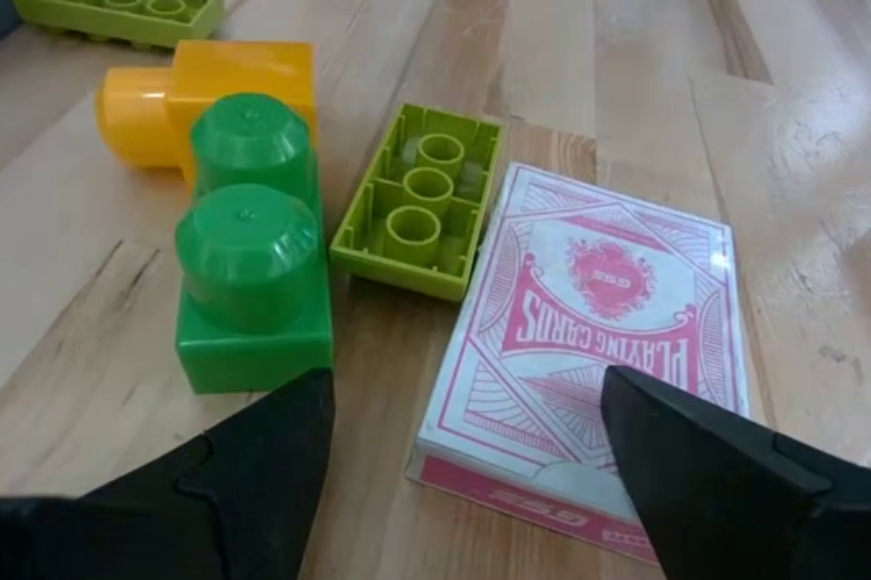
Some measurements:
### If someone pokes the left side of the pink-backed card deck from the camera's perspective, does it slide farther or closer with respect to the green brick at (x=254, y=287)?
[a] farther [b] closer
a

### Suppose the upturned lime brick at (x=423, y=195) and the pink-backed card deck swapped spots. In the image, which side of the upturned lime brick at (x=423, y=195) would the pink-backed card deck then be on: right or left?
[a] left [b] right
a

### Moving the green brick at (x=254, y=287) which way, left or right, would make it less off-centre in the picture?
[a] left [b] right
b

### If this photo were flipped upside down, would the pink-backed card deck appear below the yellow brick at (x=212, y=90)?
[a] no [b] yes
a

